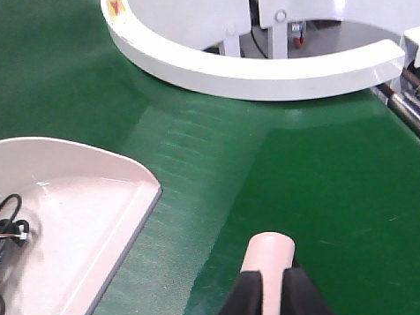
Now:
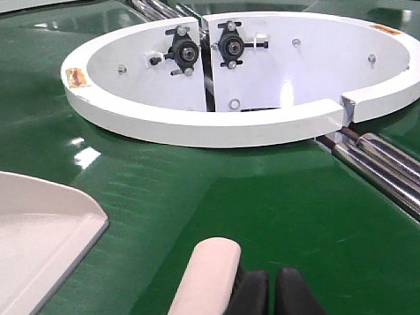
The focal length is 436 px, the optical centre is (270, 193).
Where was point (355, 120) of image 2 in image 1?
[417, 64]
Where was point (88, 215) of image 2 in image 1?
[142, 183]
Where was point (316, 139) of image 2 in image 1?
[372, 87]
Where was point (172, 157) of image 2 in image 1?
[220, 111]
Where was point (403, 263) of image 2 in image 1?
out of view
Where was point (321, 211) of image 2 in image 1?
[374, 181]
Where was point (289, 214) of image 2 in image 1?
[341, 185]
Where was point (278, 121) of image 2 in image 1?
[332, 72]
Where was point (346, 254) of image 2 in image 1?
[397, 235]
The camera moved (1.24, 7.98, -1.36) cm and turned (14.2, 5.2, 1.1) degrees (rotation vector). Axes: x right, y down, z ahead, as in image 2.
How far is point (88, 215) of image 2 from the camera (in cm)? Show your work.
Match in image 1: (142, 183)
Lens distortion: small
Without the rotation = (142, 183) rotated by (-14.2, -5.2, -1.1) degrees = (94, 297)
Parallax in y = 297 − 215 = 82 px
Pixels from centre = 297 − 193 = 104 px
Depth = (focal length × move down − pixels from centre × move ahead) / parallax = (436 × 7.98 − 104 × (-1.36)) / 82 = (3479.28 − (-141.44)) / 82 = 3620.72 / 82 = 44.2 cm
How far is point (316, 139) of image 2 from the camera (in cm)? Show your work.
Match in image 1: (372, 87)
Lens distortion: small
Without the rotation = (372, 87) rotated by (-14.2, -5.2, -1.1) degrees = (328, 196)
Parallax in y = 196 − 139 = 57 px
Pixels from centre = 196 − 193 = 3 px
Depth = (focal length × move down − pixels from centre × move ahead) / parallax = (436 × 7.98 − 3 × (-1.36)) / 57 = (3479.28 − (-4.08)) / 57 = 3483.36 / 57 = 61.1 cm
